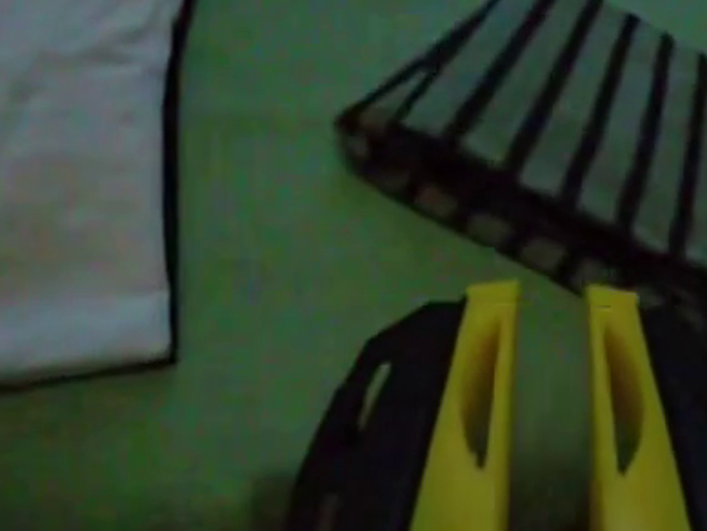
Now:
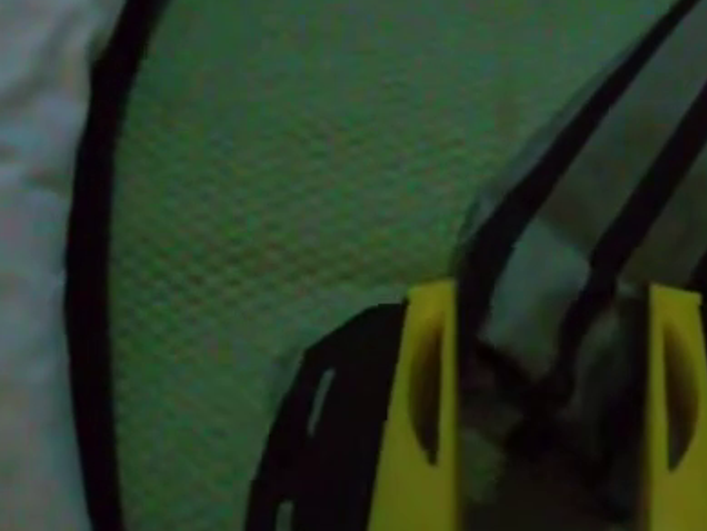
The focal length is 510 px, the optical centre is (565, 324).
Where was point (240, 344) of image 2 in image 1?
[255, 162]
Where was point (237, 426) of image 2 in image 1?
[252, 199]
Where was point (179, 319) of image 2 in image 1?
[219, 154]
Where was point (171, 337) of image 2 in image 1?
[215, 163]
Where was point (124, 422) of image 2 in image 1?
[184, 205]
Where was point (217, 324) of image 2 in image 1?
[241, 155]
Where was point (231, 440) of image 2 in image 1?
[249, 206]
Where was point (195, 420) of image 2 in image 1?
[228, 200]
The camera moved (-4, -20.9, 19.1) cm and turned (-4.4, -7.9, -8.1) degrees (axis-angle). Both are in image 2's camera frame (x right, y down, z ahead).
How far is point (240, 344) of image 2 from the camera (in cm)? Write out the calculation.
Same point in image 1: (255, 162)
Lens distortion: too large to triangulate
Depth: about 20.6 cm
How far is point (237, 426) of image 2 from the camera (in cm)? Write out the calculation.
Same point in image 1: (252, 199)
Lens distortion: too large to triangulate
Depth: about 19.9 cm
